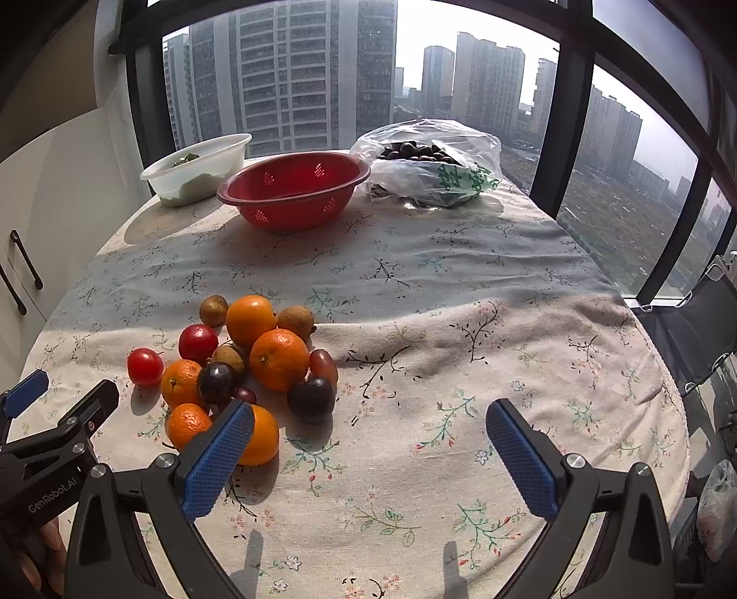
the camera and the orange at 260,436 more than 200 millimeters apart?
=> No.
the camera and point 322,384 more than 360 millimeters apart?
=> No.
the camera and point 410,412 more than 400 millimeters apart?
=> No.
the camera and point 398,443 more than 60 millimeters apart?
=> Yes.
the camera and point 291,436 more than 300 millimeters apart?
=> No.
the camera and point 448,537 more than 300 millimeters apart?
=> No.
